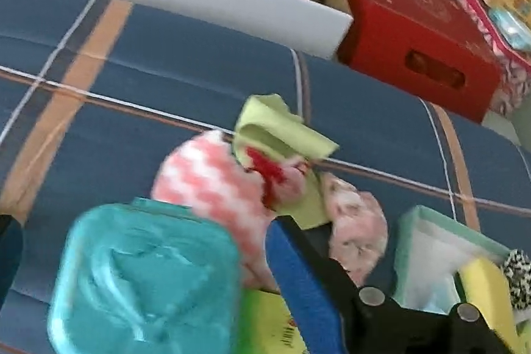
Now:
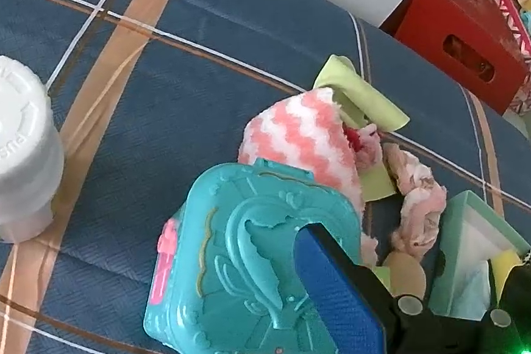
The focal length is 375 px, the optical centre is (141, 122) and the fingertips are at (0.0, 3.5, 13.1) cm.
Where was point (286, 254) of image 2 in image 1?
[149, 277]
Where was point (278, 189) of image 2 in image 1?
[145, 223]
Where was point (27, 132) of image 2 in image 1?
out of view
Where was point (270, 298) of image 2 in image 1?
[132, 313]
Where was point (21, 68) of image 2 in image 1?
out of view
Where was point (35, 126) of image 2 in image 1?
out of view
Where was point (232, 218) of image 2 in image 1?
[98, 247]
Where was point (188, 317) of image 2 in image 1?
[61, 327]
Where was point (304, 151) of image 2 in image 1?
[198, 189]
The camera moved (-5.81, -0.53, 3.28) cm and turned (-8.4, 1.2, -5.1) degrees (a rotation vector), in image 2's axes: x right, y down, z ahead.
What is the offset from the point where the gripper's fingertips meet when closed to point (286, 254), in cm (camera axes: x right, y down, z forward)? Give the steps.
Match in image 1: (149, 277)
Lens distortion: too large to triangulate
Depth by eye ~ 12.4 cm
Right of the camera ~ 5.3 cm
Down from the camera ~ 4.8 cm
From the fingertips = (right, down, depth) - fingertips = (5.3, 4.8, 12.4) - (0.0, 3.5, 13.1) = (5.3, 1.3, -0.7) cm
Is that point where the fingertips would close? no
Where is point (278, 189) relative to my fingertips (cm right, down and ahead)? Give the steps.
Match in image 1: (145, 223)
Lens distortion: small
Corrected for the turn = (145, 223) rotated by (8.4, -1.2, 5.1) degrees = (131, 166)
Disparity in x = 131 - 278 = -147 px
Pixels from centre = 131 - 141 = -10 px
Depth = (focal length * move right - pixels from centre * move ahead) / disparity = (375 * (-5.81) - (-10) * 3.28) / (-147) = (-2178.75 - (-32.8)) / (-147) = -2145.95 / (-147) = 14.6 cm
Right of the camera ~ 5.7 cm
Down from the camera ~ 2.8 cm
From the fingertips = (right, down, depth) - fingertips = (5.7, 2.8, 14.6) - (0.0, 3.5, 13.1) = (5.7, -0.7, 1.5) cm
Is that point where the fingertips would close? no
